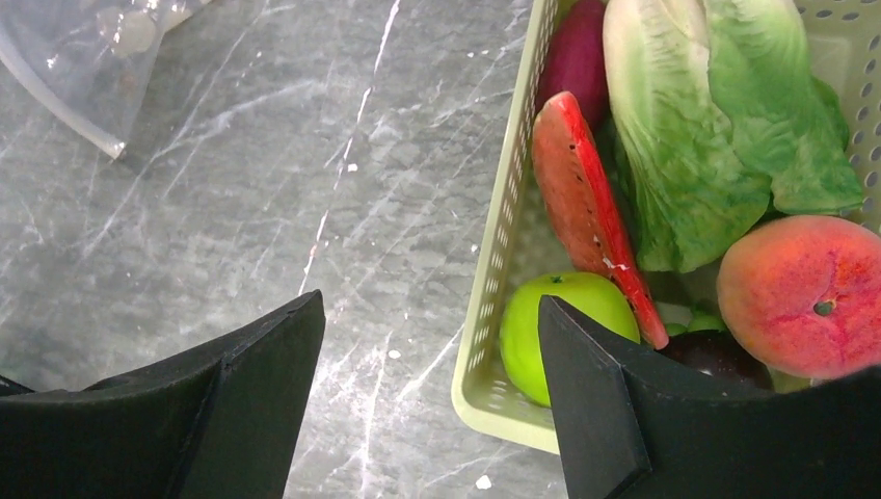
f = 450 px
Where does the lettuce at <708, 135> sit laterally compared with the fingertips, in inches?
5.2in to the right

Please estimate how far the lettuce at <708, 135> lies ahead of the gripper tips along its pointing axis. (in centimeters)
10.3cm

